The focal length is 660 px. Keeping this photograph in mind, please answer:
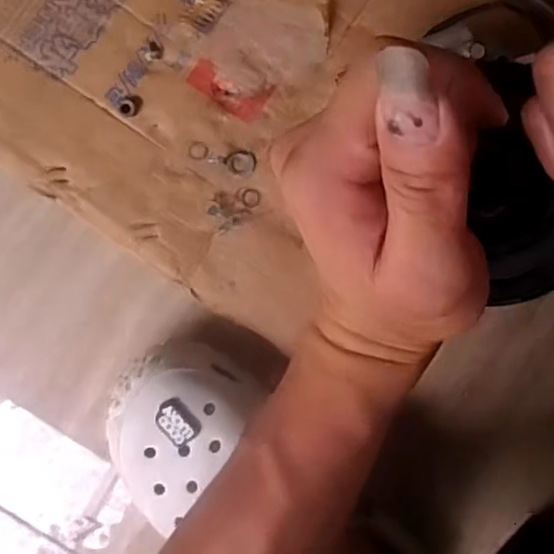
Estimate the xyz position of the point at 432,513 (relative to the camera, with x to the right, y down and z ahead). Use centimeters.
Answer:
(11.4, 16.6, 50.6)

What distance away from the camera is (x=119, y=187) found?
0.466 meters

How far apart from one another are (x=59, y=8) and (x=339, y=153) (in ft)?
1.127

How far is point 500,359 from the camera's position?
19.49 inches

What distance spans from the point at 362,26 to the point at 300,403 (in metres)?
0.297

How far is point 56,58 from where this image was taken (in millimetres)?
453

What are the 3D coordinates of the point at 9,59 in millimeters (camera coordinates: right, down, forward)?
(-186, -153, 453)

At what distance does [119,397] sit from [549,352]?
1.018 feet

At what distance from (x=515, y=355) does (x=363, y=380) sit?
301 millimetres

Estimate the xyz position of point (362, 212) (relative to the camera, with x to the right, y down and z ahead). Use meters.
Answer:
(0.026, -0.019, 0.192)

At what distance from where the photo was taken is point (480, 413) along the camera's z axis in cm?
50.3

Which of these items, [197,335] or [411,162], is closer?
[411,162]

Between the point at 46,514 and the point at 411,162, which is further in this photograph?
the point at 46,514

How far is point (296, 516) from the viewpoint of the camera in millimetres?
237

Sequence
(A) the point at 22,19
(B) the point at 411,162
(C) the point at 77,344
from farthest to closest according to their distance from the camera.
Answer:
1. (C) the point at 77,344
2. (A) the point at 22,19
3. (B) the point at 411,162

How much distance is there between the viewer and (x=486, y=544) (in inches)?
20.49

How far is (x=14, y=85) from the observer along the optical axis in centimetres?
45.7

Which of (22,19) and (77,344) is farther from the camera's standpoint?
(77,344)

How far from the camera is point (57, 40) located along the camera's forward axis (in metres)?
0.450

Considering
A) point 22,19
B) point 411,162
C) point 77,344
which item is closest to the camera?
point 411,162

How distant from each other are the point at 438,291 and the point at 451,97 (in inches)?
2.33

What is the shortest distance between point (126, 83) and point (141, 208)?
8.8cm

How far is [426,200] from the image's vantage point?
172 millimetres
